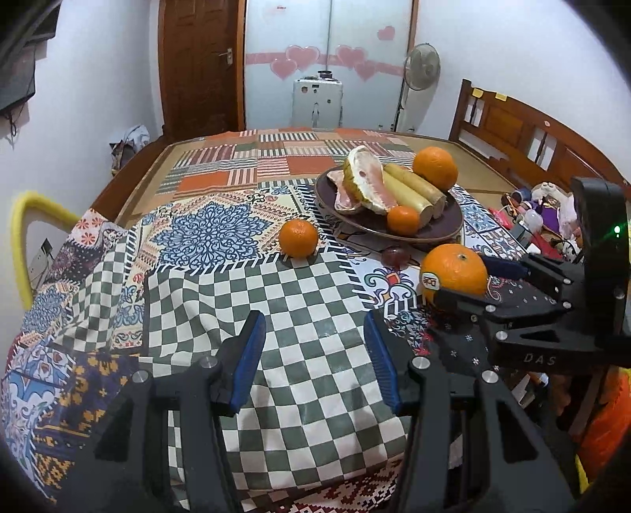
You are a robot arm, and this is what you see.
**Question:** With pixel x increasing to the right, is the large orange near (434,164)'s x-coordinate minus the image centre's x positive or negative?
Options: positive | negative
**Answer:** positive

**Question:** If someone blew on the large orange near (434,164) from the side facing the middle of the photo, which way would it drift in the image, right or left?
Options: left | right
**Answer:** right

